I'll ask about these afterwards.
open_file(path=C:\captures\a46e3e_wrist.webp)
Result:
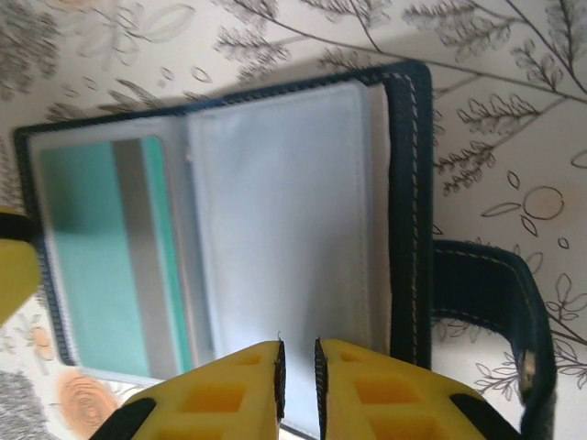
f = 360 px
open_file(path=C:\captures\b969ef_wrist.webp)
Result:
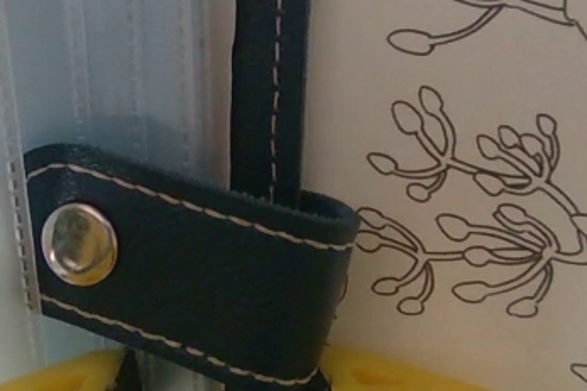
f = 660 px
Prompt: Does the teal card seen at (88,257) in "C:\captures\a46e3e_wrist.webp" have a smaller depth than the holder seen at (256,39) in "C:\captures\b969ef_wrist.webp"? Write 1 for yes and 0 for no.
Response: 0

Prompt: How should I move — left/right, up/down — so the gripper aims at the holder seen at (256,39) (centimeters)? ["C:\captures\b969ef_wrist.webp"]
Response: Right: 0.4 centimetres, up: 4.7 centimetres

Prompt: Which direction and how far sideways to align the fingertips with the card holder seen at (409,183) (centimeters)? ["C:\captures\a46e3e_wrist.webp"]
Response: Right: 2.5 centimetres

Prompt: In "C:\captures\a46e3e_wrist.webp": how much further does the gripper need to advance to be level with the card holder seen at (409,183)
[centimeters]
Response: 1.0 centimetres

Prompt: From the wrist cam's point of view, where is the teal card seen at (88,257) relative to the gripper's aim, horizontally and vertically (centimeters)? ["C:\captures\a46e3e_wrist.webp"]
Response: Left: 7.7 centimetres, up: 0.4 centimetres

